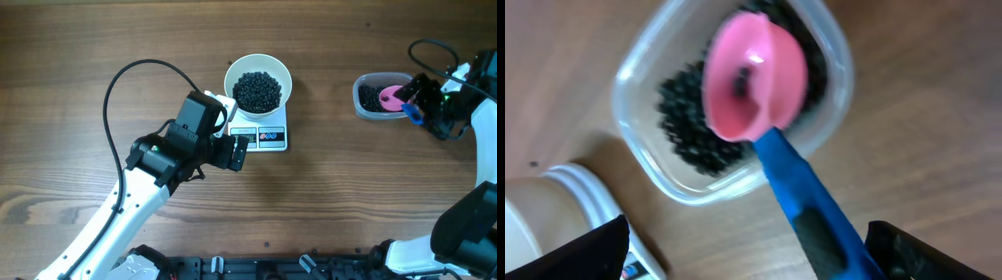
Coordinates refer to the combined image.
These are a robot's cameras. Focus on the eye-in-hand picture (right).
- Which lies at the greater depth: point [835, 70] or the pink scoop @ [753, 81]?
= pink scoop @ [753, 81]
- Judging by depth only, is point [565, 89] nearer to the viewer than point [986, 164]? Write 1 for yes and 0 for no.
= 0
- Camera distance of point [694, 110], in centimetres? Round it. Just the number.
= 20
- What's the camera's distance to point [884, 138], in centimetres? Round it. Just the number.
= 19
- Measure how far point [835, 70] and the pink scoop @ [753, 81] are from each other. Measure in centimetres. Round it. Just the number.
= 6
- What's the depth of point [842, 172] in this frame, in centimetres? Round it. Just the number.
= 20
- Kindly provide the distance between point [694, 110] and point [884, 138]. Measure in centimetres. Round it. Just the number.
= 15
